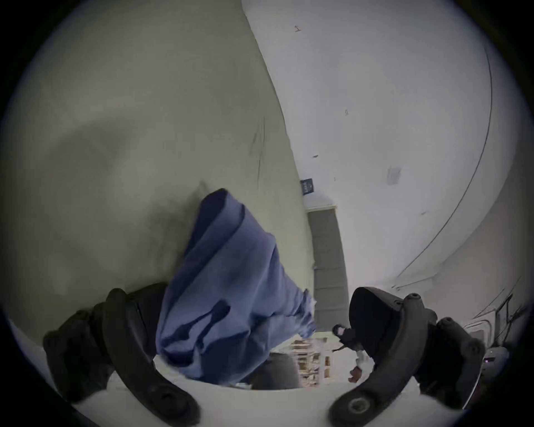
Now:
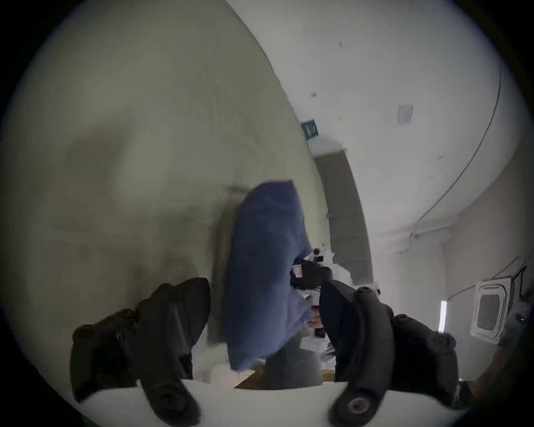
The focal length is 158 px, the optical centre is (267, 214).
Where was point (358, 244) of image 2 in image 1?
[338, 293]
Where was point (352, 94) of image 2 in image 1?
[348, 159]
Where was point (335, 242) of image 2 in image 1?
[318, 291]
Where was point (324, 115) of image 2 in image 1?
[322, 175]
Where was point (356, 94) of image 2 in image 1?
[352, 159]
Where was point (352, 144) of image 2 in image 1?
[343, 200]
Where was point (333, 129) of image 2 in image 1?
[327, 188]
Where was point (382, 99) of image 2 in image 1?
[374, 164]
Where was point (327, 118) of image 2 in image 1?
[323, 178]
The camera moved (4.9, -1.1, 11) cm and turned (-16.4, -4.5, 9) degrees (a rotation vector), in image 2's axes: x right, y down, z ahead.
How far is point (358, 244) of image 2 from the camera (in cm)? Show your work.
Match in image 1: (338, 293)
Lens distortion: too large to triangulate
Depth ~ 92.6 cm
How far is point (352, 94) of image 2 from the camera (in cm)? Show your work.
Match in image 1: (348, 159)
Lens distortion: too large to triangulate
Depth ~ 81.3 cm
